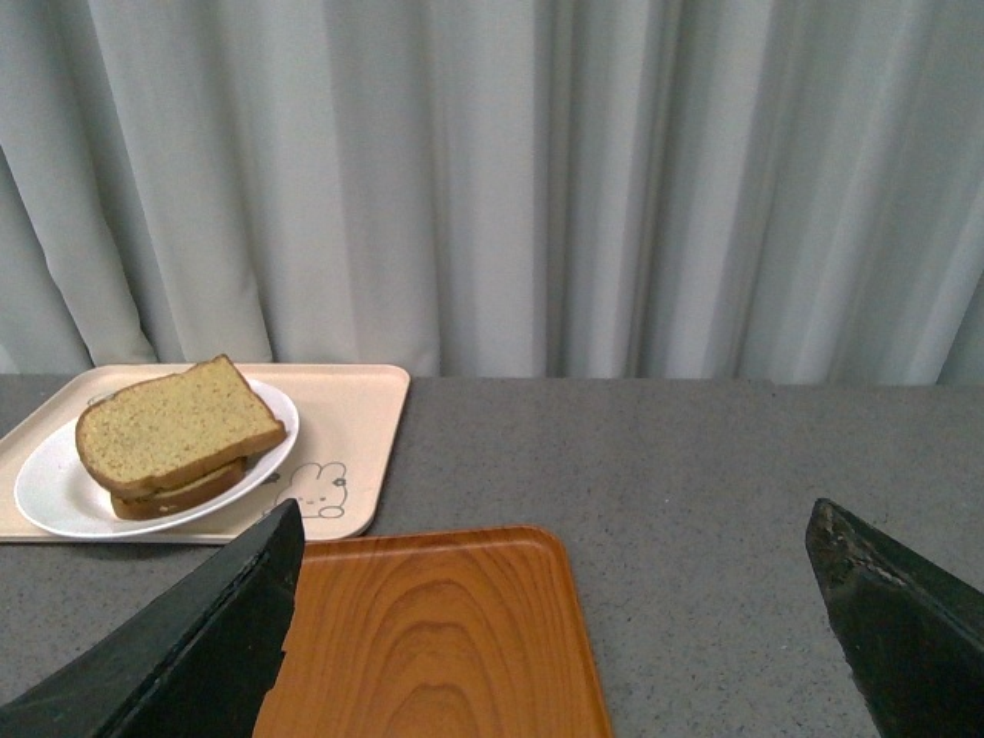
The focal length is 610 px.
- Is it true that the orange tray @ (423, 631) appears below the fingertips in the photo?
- Yes.
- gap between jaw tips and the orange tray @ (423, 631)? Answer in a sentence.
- I estimate 34.5 cm.
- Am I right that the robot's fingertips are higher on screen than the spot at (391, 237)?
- No.
